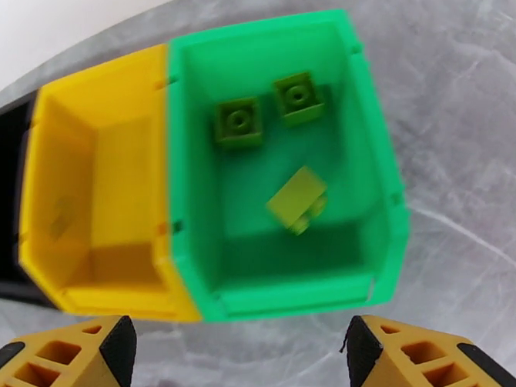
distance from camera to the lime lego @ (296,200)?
around 18.4 centimeters

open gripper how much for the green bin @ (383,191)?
around 11.8 centimeters

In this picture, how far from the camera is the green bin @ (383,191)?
around 15.1 centimeters

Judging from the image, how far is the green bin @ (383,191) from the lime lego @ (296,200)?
around 5.1 centimeters

